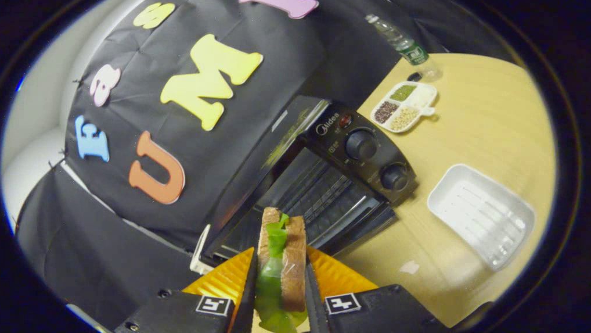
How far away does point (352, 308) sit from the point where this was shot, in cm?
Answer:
That's 5.4 centimeters.
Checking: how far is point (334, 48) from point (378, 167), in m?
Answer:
It comes to 0.549 meters.
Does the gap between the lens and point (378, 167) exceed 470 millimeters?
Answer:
no
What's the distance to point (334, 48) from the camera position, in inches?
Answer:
Roughly 20.3 inches.
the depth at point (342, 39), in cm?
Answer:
The camera is 50.0 centimeters from point (342, 39).
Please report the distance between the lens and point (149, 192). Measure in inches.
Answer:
Point (149, 192) sits about 28.0 inches away.
